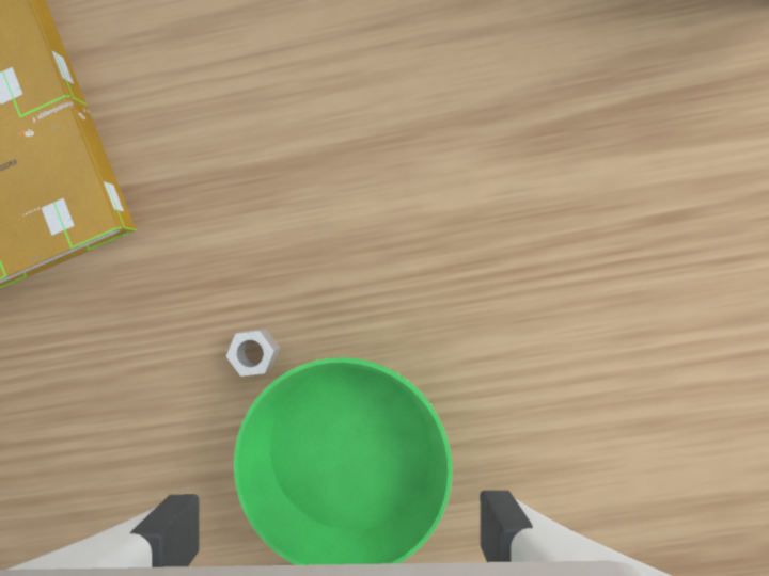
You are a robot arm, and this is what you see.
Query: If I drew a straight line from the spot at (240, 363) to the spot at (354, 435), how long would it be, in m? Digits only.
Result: 0.051
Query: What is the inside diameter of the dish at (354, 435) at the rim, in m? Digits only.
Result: 0.072
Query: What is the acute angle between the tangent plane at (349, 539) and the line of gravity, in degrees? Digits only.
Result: 21
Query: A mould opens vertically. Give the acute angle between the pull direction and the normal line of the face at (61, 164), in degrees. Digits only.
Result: 0
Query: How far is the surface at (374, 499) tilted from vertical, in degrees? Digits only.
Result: 90
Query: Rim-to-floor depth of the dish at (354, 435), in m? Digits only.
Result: 0.020
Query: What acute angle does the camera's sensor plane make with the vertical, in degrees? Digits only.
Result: 86
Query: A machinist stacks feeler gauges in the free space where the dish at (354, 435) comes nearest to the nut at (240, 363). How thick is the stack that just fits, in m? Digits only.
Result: 0.008
